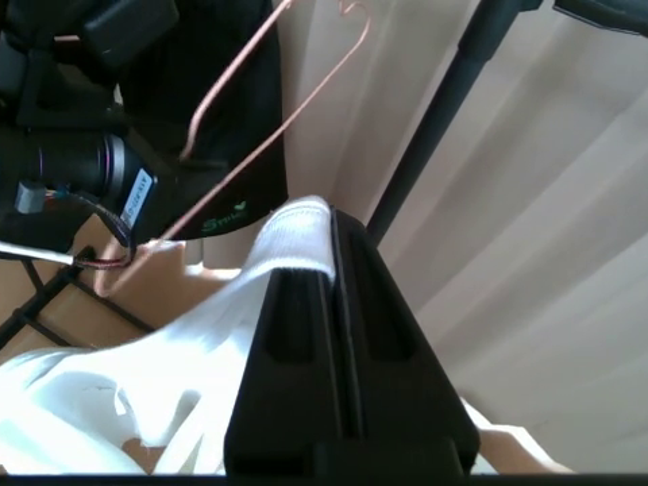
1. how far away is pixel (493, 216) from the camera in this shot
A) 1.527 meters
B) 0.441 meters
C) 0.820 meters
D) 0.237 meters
C)
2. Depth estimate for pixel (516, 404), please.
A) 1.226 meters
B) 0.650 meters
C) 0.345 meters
A)
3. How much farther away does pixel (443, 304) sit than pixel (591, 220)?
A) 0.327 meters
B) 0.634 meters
A)
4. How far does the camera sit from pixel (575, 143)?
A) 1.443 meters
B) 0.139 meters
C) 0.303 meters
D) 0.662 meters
D)
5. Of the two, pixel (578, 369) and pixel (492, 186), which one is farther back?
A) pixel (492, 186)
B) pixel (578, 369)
B)
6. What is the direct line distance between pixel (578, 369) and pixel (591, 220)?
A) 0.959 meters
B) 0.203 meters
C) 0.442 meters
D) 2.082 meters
C)
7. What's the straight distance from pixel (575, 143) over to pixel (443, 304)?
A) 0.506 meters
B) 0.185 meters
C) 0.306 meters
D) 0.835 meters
A)
